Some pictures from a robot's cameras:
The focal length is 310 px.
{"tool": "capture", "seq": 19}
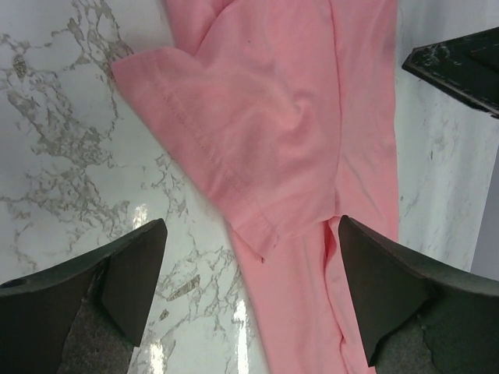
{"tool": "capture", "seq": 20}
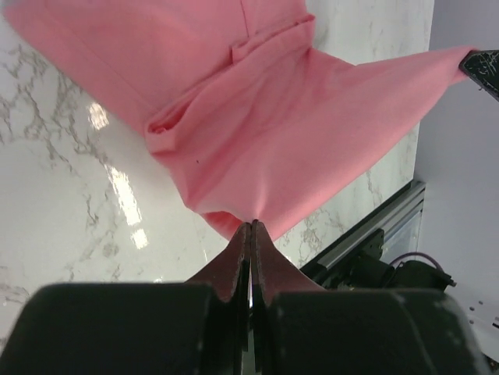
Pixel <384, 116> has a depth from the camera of 192 mm.
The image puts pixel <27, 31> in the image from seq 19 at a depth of 130 mm.
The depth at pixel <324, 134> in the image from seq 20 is 186 mm.
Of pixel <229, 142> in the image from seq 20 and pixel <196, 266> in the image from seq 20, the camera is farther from pixel <196, 266> in the image from seq 20.
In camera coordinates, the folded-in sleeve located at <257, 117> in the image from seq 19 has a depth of 208 mm.
